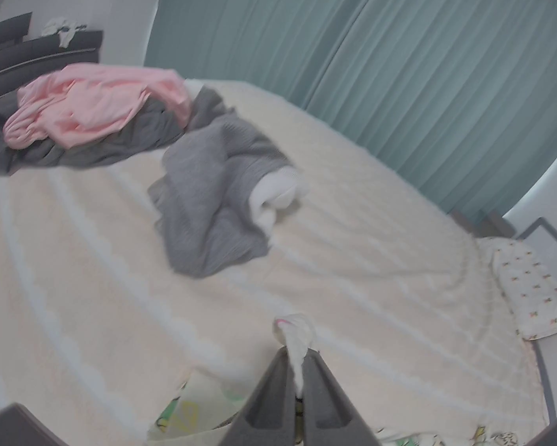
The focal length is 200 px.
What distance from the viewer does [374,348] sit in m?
0.197

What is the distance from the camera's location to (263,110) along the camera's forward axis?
72.9cm

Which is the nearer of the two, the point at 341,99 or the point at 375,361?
the point at 375,361

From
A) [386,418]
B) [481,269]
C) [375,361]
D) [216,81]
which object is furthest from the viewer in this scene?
[216,81]

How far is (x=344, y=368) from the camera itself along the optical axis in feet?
0.556

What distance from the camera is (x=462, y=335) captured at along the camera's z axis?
0.266 m

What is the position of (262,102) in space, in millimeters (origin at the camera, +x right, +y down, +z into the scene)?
(-77, -517, 820)

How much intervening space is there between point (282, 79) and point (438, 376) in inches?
63.33

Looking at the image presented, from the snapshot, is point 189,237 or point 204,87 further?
point 204,87

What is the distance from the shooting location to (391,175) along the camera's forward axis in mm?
883

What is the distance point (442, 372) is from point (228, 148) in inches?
16.58

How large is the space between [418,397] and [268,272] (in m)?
0.248

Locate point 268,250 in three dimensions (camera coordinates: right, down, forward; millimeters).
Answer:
(-12, 33, 241)

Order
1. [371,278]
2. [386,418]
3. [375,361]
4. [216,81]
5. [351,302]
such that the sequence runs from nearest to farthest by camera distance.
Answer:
1. [386,418]
2. [375,361]
3. [351,302]
4. [371,278]
5. [216,81]

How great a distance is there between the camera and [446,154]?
41.71 inches

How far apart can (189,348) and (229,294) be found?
6.3cm

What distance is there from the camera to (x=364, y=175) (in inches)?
26.13

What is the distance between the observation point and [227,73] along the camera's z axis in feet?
4.446

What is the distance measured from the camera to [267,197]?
22.4 centimetres

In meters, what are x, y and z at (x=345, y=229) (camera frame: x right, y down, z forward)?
(0.119, 0.011, 0.352)

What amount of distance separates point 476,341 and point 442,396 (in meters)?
0.224

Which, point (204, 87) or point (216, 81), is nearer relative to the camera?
point (204, 87)

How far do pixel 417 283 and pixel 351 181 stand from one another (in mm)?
324
